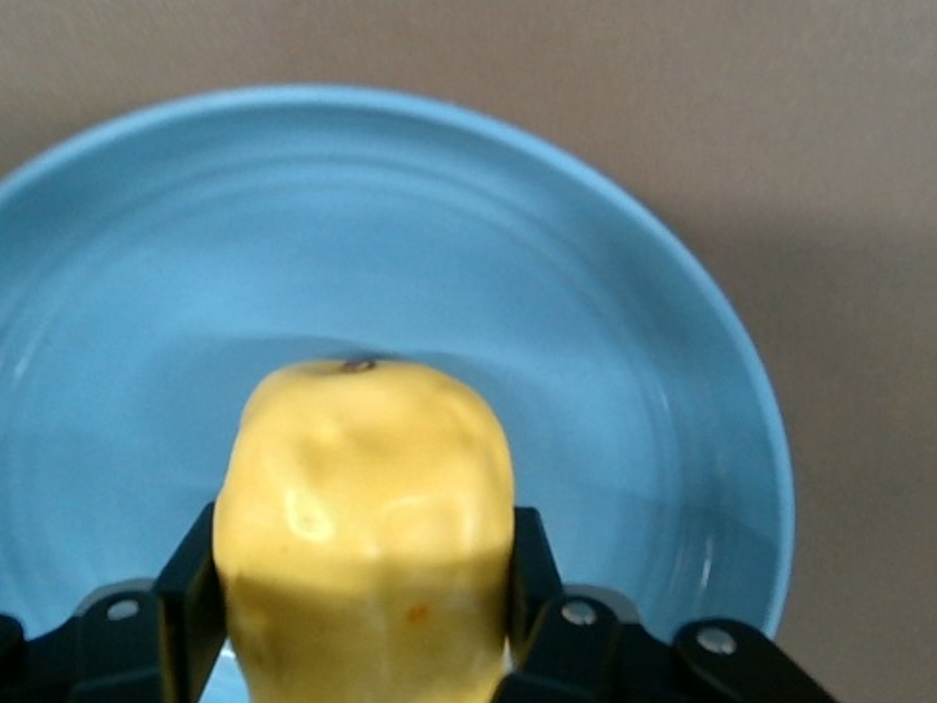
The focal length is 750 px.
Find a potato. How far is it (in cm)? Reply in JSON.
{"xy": [363, 540], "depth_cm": 13.1}
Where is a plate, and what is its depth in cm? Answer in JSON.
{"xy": [306, 233], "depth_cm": 16.0}
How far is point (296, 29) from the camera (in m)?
0.154
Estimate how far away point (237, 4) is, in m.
0.152
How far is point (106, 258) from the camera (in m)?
0.159
